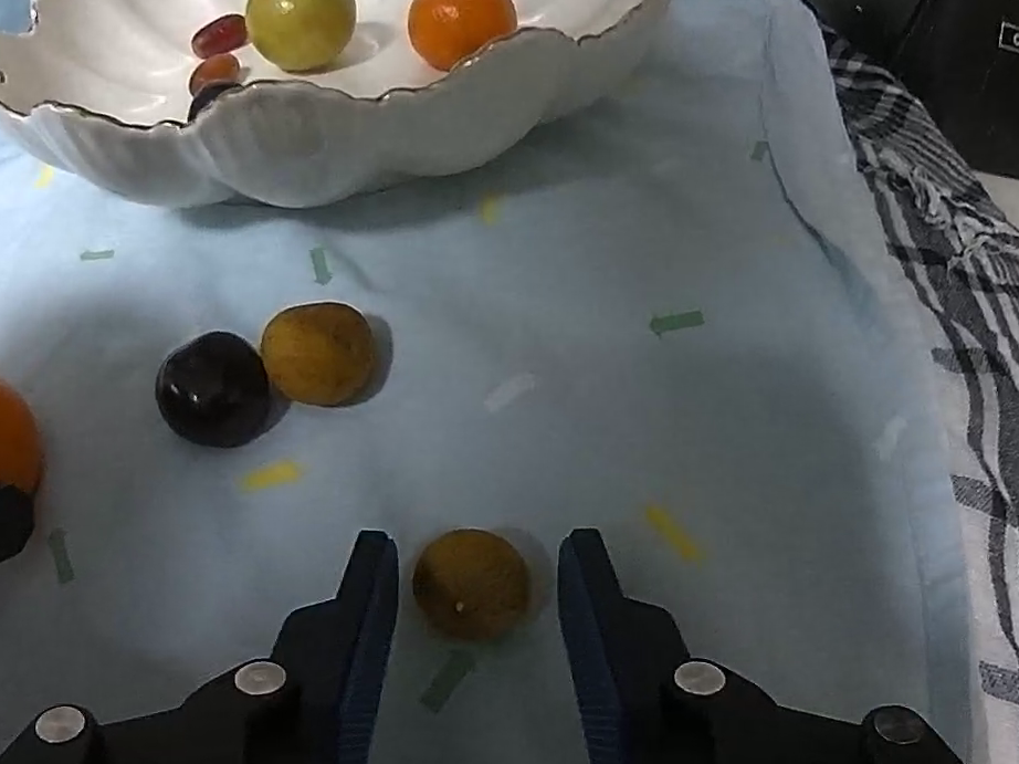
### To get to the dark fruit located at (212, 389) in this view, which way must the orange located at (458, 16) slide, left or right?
left

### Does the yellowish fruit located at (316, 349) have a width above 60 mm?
no

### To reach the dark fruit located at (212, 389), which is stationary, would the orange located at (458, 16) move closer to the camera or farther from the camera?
closer

